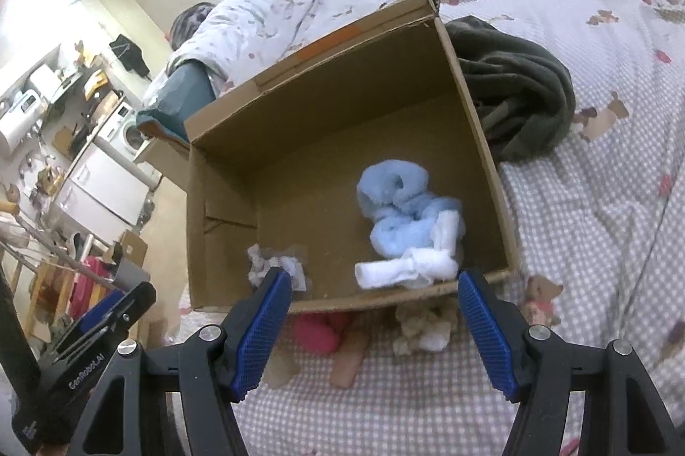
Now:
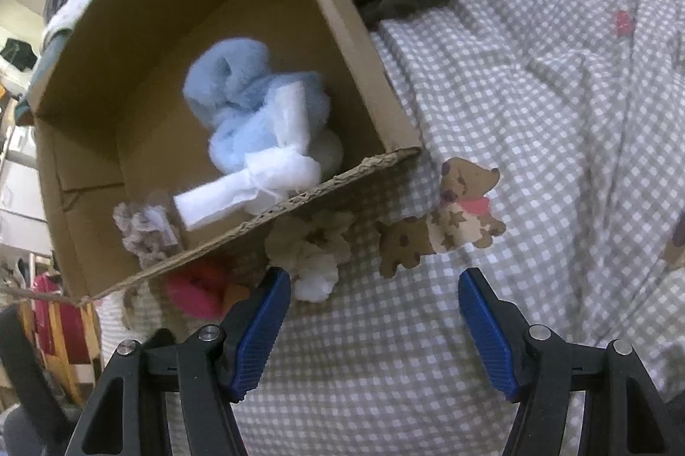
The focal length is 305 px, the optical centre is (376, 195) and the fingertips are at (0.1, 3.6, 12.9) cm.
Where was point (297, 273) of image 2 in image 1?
[422, 330]
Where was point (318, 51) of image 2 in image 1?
[457, 182]
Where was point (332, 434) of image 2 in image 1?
[411, 446]
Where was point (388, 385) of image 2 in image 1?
[466, 413]
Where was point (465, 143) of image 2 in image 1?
[545, 265]
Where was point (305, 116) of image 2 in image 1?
[456, 234]
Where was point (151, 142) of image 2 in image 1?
[297, 206]
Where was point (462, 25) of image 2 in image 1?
[556, 175]
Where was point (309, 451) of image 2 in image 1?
out of view
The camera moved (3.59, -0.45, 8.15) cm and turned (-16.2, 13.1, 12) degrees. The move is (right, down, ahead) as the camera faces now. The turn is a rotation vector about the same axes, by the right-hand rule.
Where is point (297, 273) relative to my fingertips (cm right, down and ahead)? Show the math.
Same point in image 1: (422, 330)
Lens distortion: too large to triangulate
Depth by eye ≈ 13.7 cm
Right of the camera ≈ -3.7 cm
Down from the camera ≈ 3.7 cm
Offset = (right, down, depth) − fingertips = (-3.7, 3.7, 13.7) − (0.1, 3.6, 12.9) = (-3.8, 0.1, 0.8) cm
Between the fingers? maybe
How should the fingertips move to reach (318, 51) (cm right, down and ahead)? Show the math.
Same point in image 1: (457, 182)
Lens distortion: too large to triangulate
Depth by eye ≈ 17.2 cm
Right of the camera ≈ -3.6 cm
Down from the camera ≈ -8.9 cm
Offset = (right, down, depth) − fingertips = (-3.6, -8.9, 17.2) − (0.1, 3.6, 12.9) = (-3.7, -12.5, 4.3) cm
Between the fingers? no
